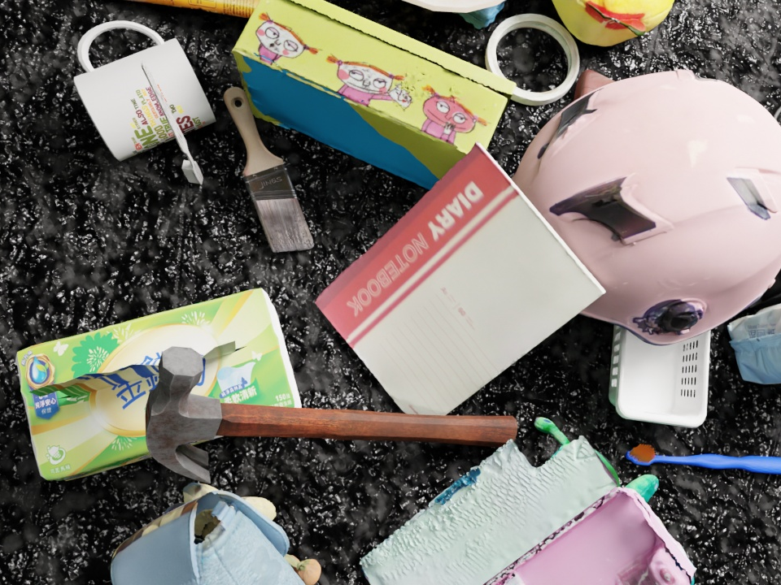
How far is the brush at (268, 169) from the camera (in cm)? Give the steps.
Edges: (233, 87), (294, 251)
Real size across the view ≈ 15.3 cm
Apparent size = sqrt((294 - 233)^2 + (251 - 87)^2) = 175 px
Focal length ≈ 750 px
Depth = focal length * real size / apparent size = 750 * 15.3 / 175 = 65.6 cm
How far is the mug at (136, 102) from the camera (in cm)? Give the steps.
Edges: (105, 22), (161, 143)
Real size across the view ≈ 11.4 cm
Apparent size = sqrt((161 - 105)^2 + (143 - 22)^2) = 133 px
Depth = focal length * real size / apparent size = 750 * 11.4 / 133 = 64.3 cm
